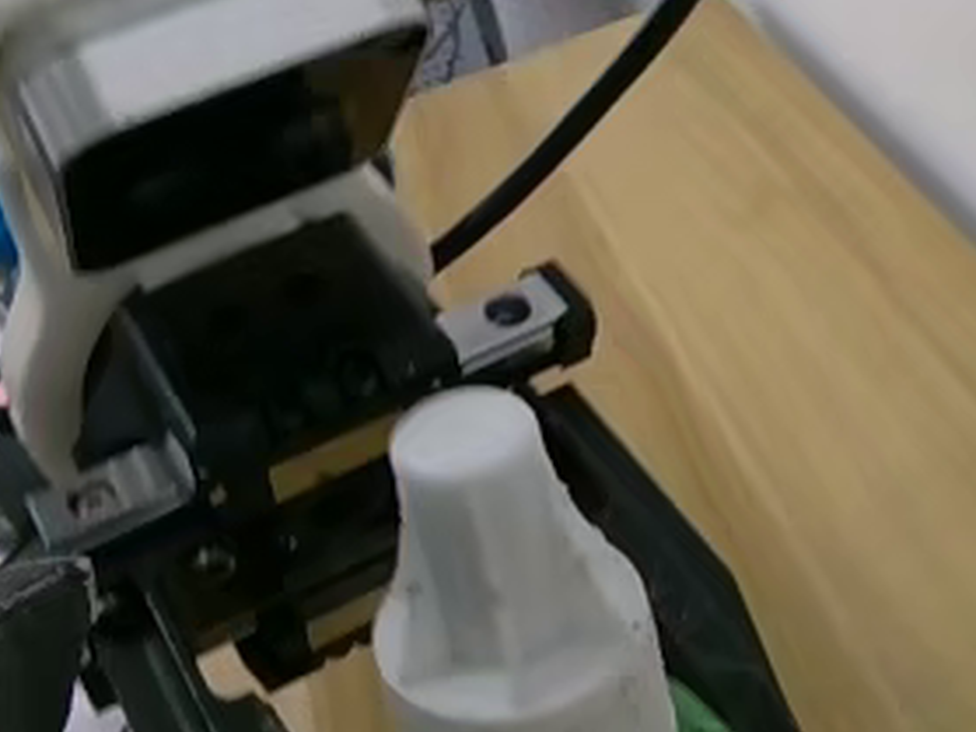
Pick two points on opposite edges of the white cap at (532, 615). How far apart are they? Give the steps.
Real span: about 2.6 cm
Opposite edges: (375, 655), (640, 588)
Span in the image = sqrt((640 - 375)^2 + (655 - 588)^2) = 273 px
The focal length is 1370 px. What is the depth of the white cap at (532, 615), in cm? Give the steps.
Distance from the camera = focal length * real span / span in the image = 1370 * 2.6 / 273 = 13.0 cm
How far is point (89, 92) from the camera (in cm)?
12.4
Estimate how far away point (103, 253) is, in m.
0.15
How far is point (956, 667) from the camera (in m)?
0.35
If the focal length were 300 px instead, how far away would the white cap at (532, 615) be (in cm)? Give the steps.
Distance from the camera = focal length * real span / span in the image = 300 * 2.6 / 273 = 2.9 cm
